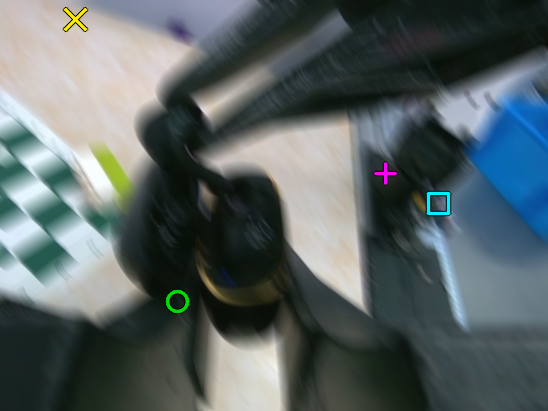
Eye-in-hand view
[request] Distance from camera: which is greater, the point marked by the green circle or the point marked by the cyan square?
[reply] The point marked by the cyan square
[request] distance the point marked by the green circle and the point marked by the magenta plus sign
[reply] 0.495 m
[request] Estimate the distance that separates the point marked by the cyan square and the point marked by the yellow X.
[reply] 0.672 m
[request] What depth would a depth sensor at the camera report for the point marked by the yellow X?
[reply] 0.599 m
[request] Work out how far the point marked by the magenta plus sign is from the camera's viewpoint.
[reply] 0.542 m
